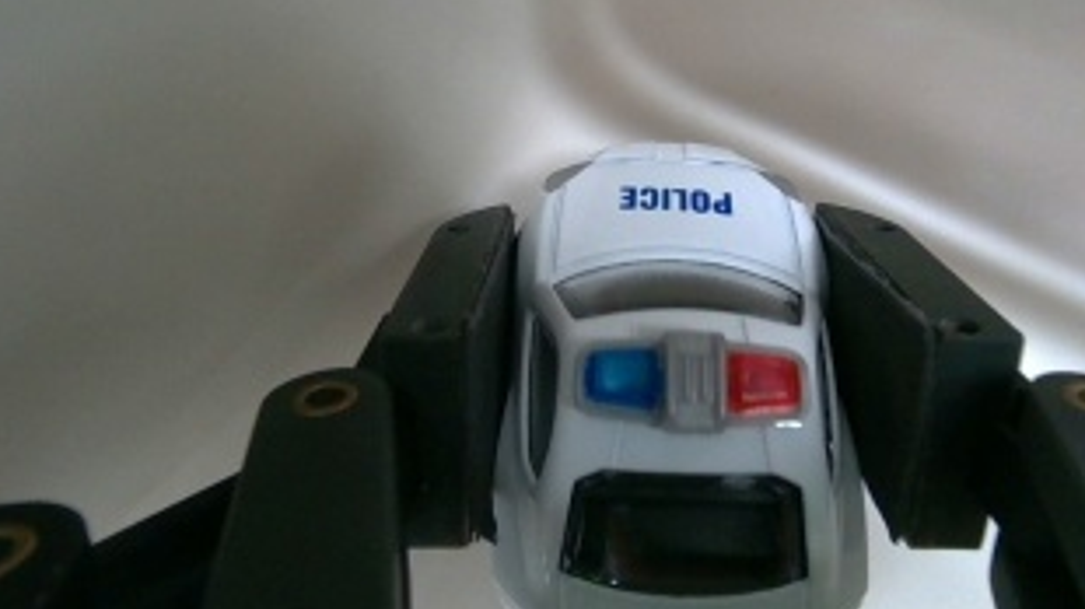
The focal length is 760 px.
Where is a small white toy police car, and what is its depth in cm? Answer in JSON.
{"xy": [684, 533], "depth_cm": 7.4}
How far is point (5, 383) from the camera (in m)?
0.135
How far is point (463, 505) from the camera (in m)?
0.075
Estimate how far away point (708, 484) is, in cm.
7.4
